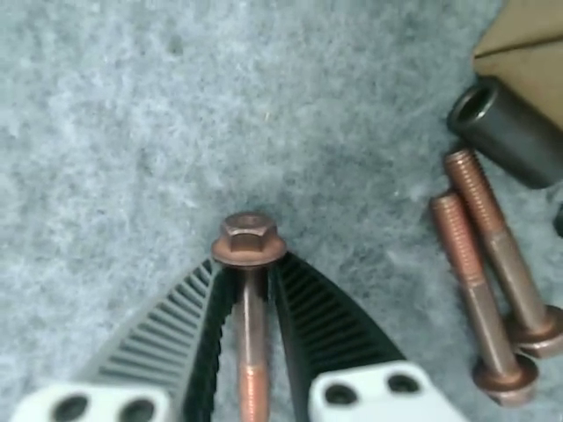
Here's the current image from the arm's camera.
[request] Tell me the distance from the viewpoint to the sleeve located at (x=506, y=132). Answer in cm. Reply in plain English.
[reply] Measured from the camera, the sleeve located at (x=506, y=132) is 11.1 centimetres away.
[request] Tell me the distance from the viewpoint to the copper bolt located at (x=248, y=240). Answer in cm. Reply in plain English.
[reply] Measured from the camera, the copper bolt located at (x=248, y=240) is 10.7 centimetres away.
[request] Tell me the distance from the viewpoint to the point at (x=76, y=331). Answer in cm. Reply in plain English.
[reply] Measured from the camera, the point at (x=76, y=331) is 12.6 centimetres away.
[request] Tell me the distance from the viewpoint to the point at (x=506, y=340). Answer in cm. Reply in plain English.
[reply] Measured from the camera, the point at (x=506, y=340) is 12.8 centimetres away.
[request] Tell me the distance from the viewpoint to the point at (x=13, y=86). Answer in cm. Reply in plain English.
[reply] Measured from the camera, the point at (x=13, y=86) is 11.3 centimetres away.
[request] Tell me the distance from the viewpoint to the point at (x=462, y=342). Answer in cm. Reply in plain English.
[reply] Measured from the camera, the point at (x=462, y=342) is 13.2 centimetres away.
